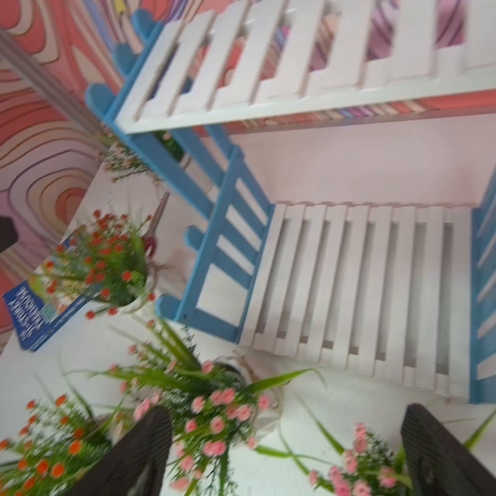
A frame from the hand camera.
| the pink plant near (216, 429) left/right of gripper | Left |
